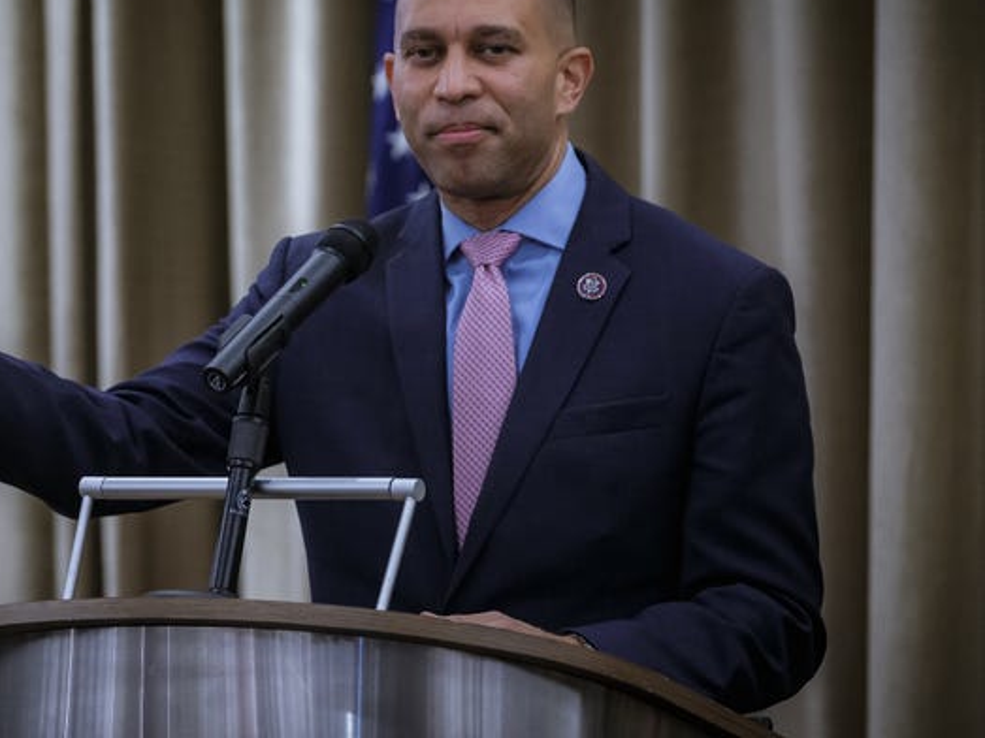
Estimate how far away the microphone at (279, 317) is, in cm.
598.4
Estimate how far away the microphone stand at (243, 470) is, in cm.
594.7
